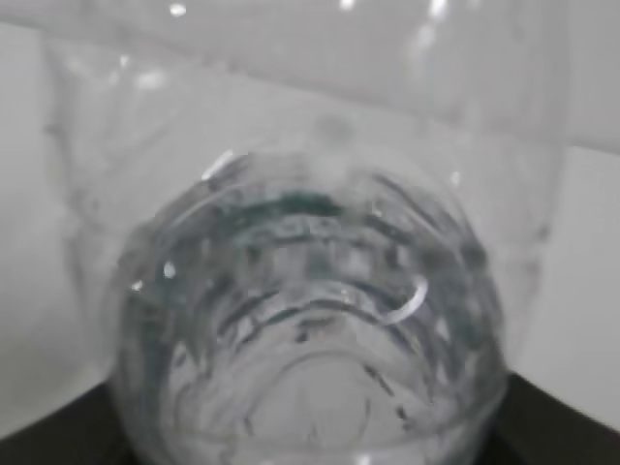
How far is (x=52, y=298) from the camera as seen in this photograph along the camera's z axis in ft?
0.946

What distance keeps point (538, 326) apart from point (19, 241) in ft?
1.126

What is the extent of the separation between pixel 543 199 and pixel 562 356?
162 mm

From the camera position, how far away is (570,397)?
26.4 cm

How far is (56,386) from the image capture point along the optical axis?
244 millimetres

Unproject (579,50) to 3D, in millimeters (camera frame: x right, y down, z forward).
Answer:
(241, -148, 432)

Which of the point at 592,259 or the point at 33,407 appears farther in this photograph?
the point at 592,259

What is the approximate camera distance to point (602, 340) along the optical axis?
29.8 centimetres

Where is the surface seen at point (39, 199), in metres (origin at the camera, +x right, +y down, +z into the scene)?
(-0.203, -0.012, 0.357)

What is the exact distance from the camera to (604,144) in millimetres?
482

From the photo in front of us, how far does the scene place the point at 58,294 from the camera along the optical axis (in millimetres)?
291

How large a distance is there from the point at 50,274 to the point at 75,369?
0.078 meters

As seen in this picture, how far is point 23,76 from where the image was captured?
1.629 ft

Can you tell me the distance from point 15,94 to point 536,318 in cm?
49.8

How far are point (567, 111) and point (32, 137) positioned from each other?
494 millimetres

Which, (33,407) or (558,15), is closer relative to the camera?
(33,407)

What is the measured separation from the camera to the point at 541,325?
30.3 centimetres

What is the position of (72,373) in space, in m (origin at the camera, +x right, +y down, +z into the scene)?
(-0.125, 0.083, 0.250)

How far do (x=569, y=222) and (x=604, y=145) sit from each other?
0.150 meters

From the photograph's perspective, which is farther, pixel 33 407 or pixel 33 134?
pixel 33 134

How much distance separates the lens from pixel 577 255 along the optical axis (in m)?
0.356
